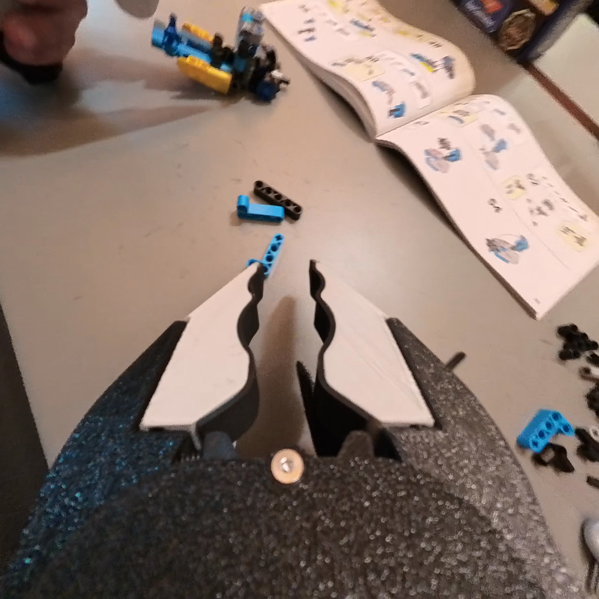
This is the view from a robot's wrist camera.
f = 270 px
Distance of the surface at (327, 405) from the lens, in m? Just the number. 0.07
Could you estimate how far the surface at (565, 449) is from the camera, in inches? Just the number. 6
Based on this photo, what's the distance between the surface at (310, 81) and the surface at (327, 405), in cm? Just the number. 28
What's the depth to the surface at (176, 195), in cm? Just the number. 18
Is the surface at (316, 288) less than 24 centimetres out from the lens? Yes
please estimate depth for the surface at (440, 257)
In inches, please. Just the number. 8
